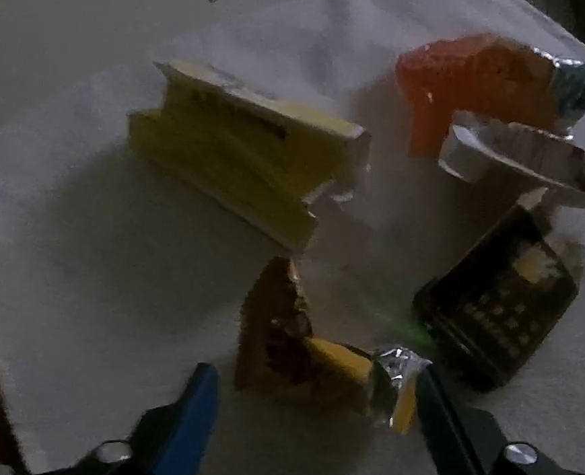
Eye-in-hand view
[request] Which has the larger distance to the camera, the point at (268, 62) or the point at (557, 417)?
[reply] point at (268, 62)
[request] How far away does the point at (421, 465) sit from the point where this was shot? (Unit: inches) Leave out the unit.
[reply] 5.3
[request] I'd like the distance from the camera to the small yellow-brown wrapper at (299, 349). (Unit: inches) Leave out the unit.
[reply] 5.1
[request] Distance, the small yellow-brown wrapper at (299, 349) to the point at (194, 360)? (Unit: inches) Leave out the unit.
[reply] 2.0
